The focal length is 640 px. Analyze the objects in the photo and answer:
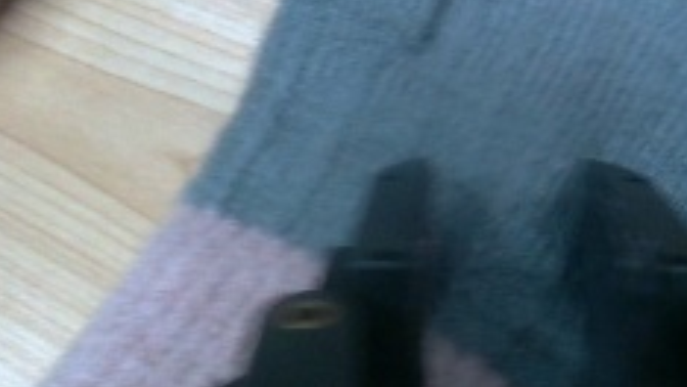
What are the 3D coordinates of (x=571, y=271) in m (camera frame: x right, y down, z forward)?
(0.034, 0.012, 0.092)

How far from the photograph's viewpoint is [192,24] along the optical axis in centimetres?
14.0

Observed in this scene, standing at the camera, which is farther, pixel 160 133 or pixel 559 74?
pixel 160 133

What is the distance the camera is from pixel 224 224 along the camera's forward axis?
11.5 centimetres

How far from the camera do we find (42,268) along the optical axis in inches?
4.99

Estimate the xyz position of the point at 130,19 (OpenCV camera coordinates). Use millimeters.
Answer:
(-44, -37, 143)

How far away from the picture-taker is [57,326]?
0.402 ft

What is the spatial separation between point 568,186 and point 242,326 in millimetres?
55

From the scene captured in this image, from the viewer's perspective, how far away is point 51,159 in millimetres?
134

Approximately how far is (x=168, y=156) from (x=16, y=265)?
0.109ft

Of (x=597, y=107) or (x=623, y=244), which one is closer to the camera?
(x=623, y=244)

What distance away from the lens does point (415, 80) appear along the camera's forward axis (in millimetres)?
104

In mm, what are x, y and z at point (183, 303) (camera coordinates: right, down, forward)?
(-27, 19, 114)

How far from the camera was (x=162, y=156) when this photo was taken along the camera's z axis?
5.16 inches

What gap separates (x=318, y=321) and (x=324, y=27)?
5.9cm

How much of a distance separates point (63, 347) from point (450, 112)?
80 mm

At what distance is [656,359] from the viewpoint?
6.8 centimetres

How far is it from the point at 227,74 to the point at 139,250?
0.128 ft

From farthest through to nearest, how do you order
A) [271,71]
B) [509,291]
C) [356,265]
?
[271,71] > [509,291] > [356,265]

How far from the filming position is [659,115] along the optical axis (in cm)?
9.6

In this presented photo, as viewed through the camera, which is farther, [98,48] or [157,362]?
[98,48]

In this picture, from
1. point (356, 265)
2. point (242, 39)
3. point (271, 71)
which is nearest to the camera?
point (356, 265)
